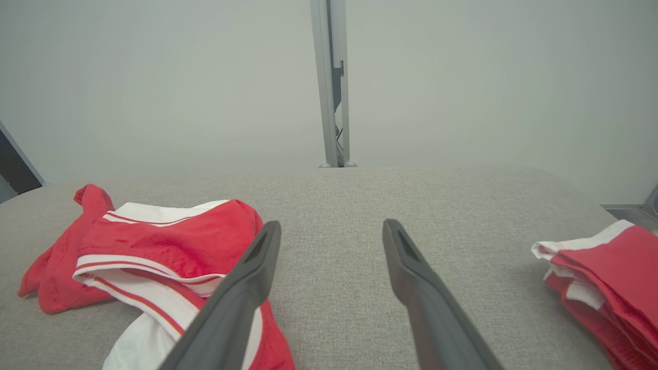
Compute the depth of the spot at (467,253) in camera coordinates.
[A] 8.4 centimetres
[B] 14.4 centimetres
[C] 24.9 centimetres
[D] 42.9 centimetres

[C] 24.9 centimetres

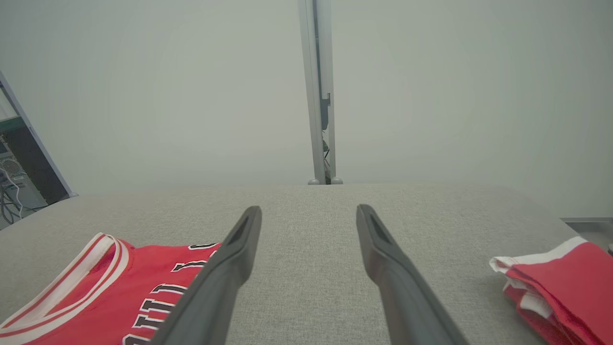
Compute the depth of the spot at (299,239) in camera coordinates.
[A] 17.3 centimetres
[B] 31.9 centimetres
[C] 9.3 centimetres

[B] 31.9 centimetres

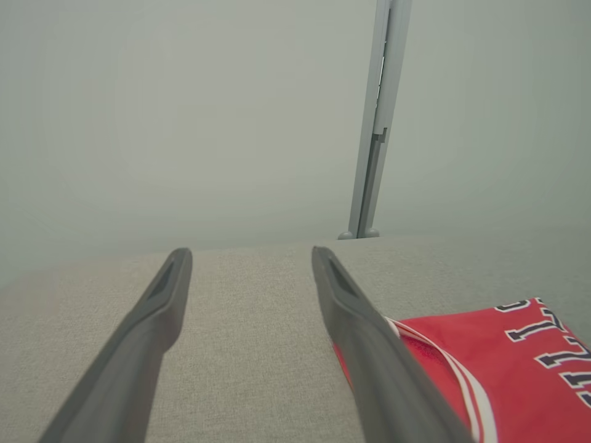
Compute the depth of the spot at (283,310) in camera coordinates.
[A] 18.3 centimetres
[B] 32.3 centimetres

[B] 32.3 centimetres

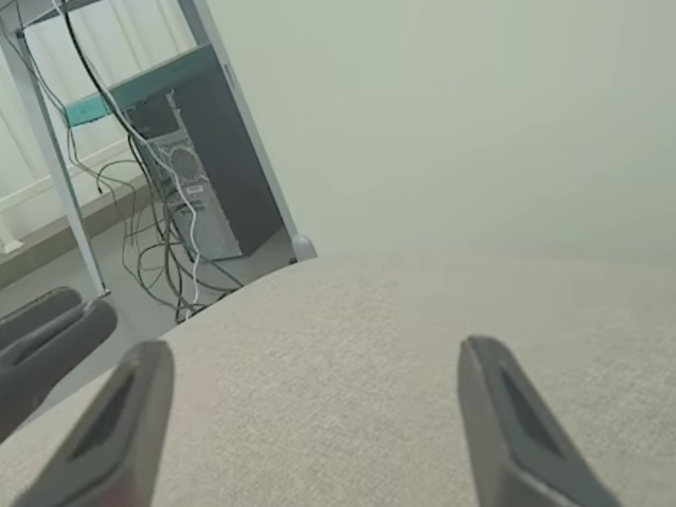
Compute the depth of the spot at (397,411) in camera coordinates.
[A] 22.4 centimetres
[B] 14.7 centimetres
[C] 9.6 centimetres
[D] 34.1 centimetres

[D] 34.1 centimetres

